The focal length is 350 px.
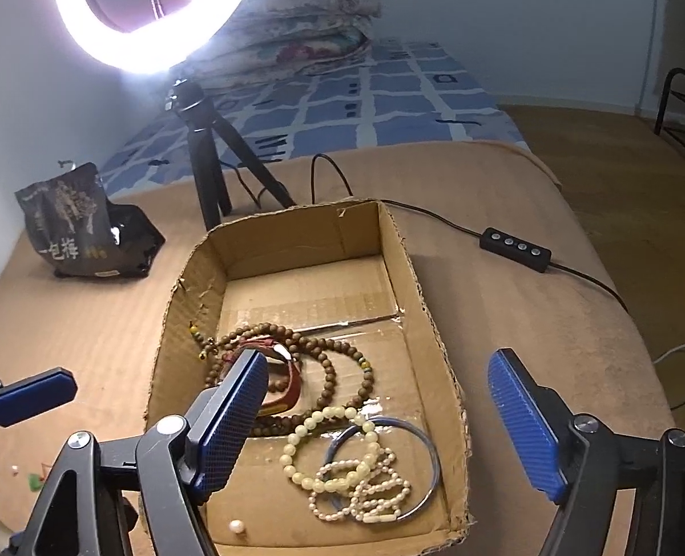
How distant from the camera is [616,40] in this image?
3.226 ft

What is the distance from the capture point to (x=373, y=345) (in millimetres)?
261

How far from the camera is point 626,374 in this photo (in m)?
0.199

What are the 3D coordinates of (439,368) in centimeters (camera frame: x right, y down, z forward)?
(5.3, 5.0, 18.3)

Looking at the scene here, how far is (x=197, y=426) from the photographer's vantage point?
0.078 metres

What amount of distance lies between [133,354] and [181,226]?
7.91 inches

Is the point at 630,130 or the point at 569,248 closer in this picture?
the point at 569,248

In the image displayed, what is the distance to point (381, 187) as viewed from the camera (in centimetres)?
41.5

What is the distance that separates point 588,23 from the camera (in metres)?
0.971

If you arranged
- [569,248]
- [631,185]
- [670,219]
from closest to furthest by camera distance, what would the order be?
[569,248] < [670,219] < [631,185]

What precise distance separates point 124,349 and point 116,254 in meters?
0.116

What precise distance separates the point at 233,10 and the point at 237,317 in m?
0.252

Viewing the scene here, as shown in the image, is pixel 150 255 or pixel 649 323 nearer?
pixel 150 255

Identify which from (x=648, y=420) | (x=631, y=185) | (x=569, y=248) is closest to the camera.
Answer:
(x=648, y=420)

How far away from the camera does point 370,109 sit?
64.9cm

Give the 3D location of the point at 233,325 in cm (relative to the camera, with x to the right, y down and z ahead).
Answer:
(-9.5, 4.2, 29.4)

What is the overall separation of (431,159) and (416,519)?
1.381 ft

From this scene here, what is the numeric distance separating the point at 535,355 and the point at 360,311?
0.144m

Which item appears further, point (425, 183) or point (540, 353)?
point (425, 183)

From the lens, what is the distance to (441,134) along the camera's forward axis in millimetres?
519

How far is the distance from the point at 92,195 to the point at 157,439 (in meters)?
0.362

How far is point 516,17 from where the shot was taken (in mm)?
1050

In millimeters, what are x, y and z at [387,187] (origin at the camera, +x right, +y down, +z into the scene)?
(54, -110, 415)
